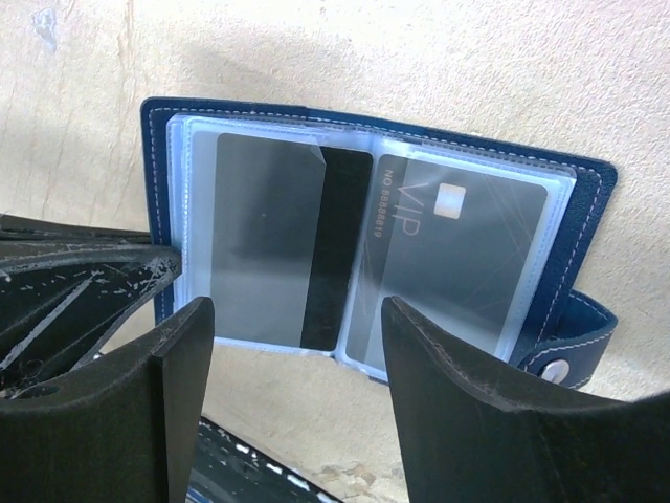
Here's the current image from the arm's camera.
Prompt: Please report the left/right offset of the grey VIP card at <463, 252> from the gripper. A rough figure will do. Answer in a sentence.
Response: Taken left-right from the claw, the grey VIP card at <463, 252> is located 6 centimeters to the right.

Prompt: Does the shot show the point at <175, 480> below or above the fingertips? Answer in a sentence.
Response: The point at <175, 480> appears below the fingertips in the shot.

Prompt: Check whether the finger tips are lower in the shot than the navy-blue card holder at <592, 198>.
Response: Yes.

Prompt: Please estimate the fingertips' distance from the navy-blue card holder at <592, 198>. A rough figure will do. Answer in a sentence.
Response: From the end effector fingertips to the navy-blue card holder at <592, 198> it is 10 centimeters.

